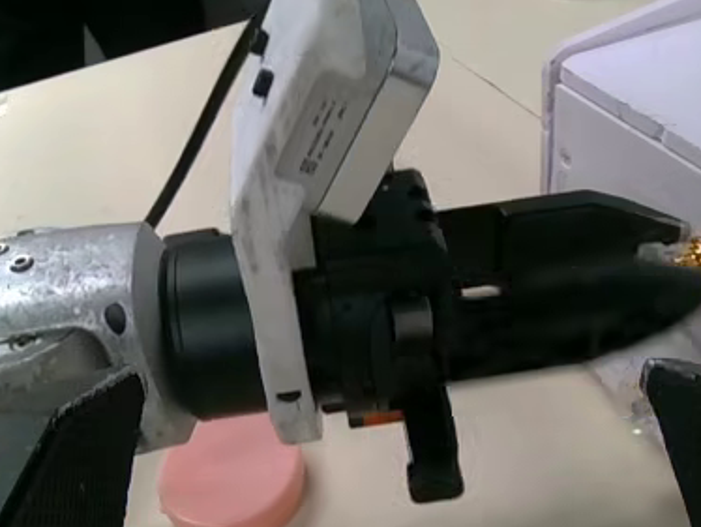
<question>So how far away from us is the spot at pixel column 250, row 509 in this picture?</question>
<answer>Roughly 254 mm from the viewpoint.</answer>
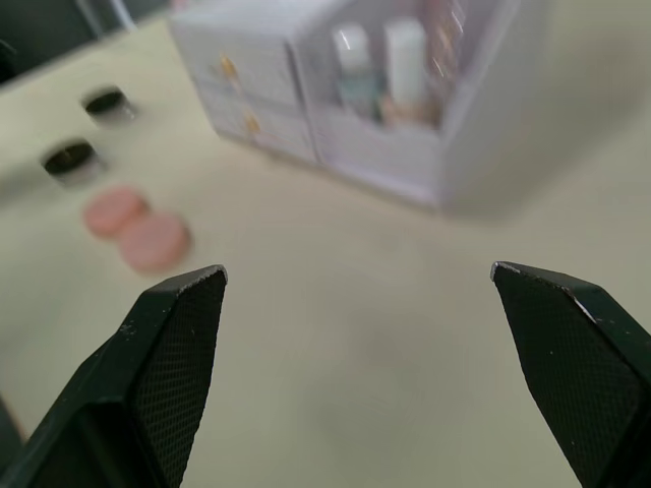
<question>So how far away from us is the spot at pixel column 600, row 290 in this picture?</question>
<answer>Roughly 72 mm from the viewpoint.</answer>
